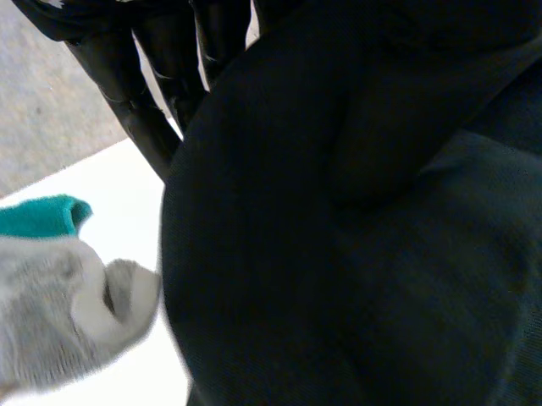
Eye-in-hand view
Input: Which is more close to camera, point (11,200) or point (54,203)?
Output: Point (54,203).
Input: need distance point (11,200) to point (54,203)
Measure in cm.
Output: 26.2 centimeters.
